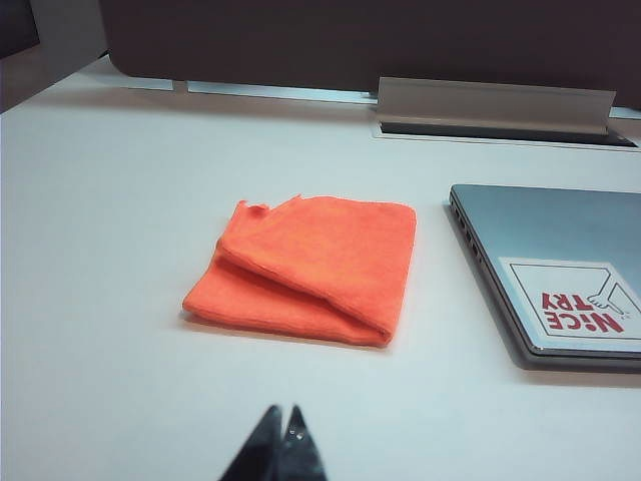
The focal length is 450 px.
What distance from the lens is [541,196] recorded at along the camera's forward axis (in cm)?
45.8

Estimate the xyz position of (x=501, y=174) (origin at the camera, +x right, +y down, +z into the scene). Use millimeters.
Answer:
(207, -80, 548)

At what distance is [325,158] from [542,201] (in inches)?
9.76

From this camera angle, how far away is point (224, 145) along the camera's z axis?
1.871 ft

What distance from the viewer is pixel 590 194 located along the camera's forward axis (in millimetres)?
468

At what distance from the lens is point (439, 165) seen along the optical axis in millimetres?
561

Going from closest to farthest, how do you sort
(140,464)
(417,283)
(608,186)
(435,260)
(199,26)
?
(140,464), (417,283), (435,260), (608,186), (199,26)

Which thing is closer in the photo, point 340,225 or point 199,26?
point 340,225

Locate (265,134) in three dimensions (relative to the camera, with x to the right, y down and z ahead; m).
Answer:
(-0.085, -0.144, 0.613)

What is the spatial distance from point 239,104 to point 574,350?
589mm

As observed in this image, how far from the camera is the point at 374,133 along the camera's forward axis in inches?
25.36

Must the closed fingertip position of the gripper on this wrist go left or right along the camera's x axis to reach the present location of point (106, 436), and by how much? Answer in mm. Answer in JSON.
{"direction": "left", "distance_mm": 106}

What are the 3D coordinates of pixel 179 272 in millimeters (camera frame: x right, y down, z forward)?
(-116, 24, 355)

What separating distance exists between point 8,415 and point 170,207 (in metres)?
0.230

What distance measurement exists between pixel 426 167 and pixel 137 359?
1.303 feet

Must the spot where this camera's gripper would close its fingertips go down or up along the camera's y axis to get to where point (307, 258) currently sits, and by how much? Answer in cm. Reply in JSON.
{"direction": "up", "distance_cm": 2.5}

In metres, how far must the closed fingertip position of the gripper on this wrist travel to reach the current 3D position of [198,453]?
0.164

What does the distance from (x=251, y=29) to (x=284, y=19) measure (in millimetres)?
52

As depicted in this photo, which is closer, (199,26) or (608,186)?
(608,186)

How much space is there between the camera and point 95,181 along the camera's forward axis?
18.44 inches

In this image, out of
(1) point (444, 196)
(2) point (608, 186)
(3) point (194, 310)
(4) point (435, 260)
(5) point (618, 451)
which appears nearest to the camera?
(5) point (618, 451)

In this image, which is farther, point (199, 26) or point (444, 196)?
point (199, 26)

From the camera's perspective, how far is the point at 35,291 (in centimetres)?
32.6

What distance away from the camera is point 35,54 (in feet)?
11.851

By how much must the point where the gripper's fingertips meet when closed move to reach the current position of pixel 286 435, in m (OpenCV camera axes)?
(-0.013, 0.065, 0.147)

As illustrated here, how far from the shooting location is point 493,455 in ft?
0.791

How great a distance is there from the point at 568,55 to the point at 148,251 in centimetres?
67.3
